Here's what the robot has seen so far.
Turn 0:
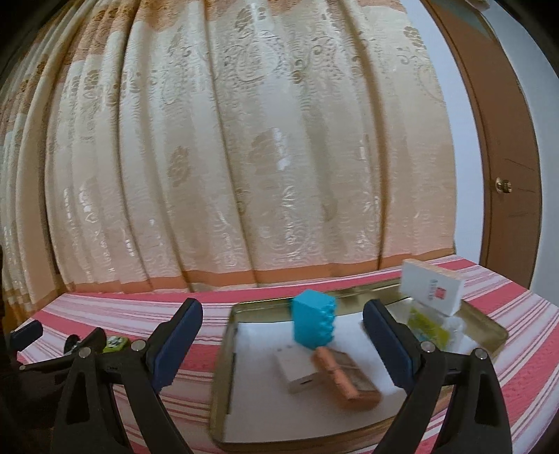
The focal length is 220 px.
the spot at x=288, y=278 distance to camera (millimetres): 442
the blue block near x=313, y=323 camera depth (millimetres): 224
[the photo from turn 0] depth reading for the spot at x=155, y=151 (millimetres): 380
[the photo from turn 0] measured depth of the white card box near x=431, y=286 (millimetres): 183
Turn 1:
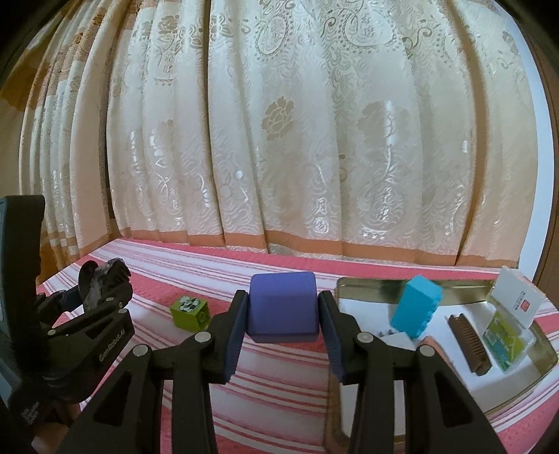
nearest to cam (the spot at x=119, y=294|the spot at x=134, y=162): spot at x=119, y=294
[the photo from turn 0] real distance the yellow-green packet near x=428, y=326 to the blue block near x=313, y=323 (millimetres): 131
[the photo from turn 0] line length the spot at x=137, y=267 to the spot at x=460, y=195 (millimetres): 913
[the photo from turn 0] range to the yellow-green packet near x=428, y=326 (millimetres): 179
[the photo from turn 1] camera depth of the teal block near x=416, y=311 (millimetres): 194
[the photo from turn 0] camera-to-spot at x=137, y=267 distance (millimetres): 403
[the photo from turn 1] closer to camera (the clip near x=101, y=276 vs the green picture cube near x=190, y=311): clip
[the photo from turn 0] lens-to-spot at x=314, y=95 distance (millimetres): 369
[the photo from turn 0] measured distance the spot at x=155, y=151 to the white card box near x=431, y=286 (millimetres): 535
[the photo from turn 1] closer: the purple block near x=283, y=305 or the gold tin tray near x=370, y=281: purple block
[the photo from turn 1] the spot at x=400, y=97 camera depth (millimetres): 262
